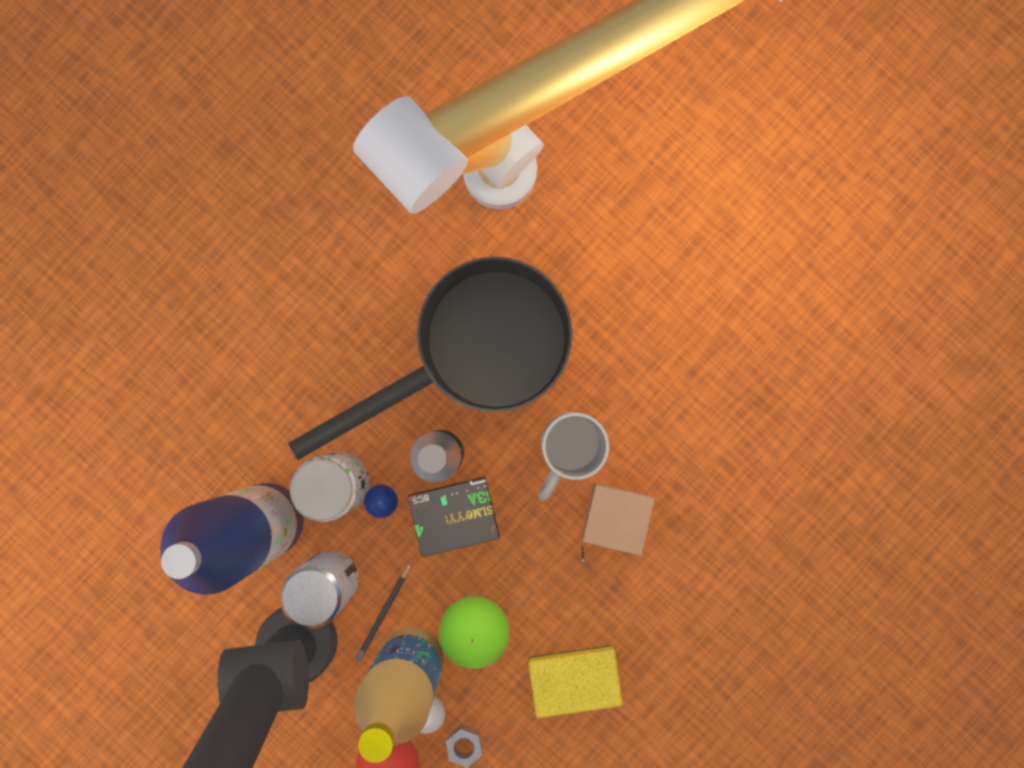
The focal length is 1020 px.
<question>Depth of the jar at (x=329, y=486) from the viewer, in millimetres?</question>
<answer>1083 millimeters</answer>
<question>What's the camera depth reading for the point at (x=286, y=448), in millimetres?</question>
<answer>1206 millimeters</answer>
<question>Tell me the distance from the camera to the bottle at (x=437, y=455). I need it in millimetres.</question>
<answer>1079 millimeters</answer>
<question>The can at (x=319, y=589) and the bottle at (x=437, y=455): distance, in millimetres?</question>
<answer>189 millimeters</answer>
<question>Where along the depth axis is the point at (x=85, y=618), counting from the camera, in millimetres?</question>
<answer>1205 millimeters</answer>
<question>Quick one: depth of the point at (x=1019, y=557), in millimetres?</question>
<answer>1196 millimeters</answer>
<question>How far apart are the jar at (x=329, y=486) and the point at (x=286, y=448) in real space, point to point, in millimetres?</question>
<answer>146 millimeters</answer>
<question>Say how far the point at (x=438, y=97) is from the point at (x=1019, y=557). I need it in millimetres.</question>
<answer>873 millimeters</answer>
